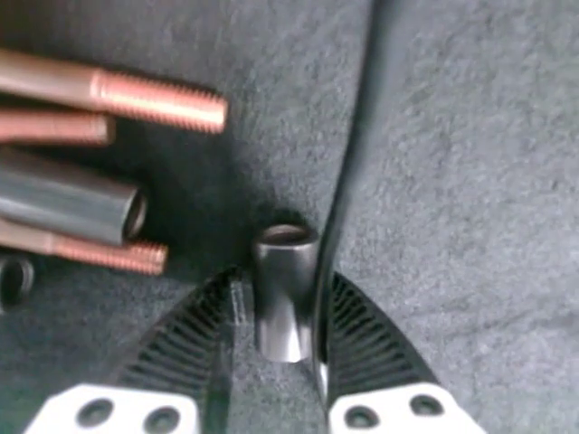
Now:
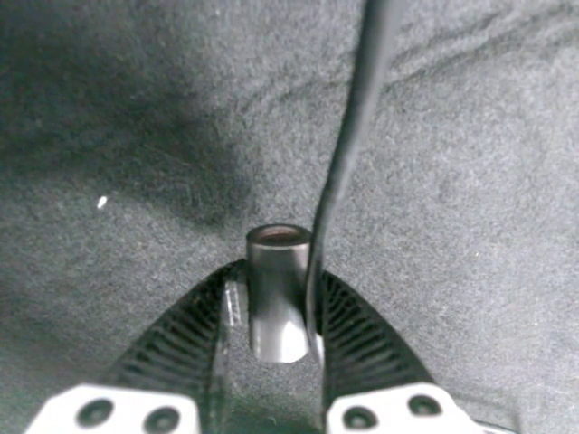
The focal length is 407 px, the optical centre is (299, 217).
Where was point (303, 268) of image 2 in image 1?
moved
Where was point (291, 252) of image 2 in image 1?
moved
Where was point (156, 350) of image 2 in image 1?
on the gripper
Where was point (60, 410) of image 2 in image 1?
on the gripper
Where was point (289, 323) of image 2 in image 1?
moved
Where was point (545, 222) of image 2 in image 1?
out of view
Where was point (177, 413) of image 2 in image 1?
on the gripper
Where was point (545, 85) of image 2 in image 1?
out of view
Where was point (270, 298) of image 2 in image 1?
moved
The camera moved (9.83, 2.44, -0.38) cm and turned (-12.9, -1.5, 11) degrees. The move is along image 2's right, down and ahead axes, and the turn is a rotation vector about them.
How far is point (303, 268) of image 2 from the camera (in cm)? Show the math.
Same point in image 1: it moved, so can't triangulate
Depth ~ 10.9 cm
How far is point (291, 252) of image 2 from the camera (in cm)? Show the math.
Same point in image 1: it moved, so can't triangulate
Depth ~ 10.6 cm
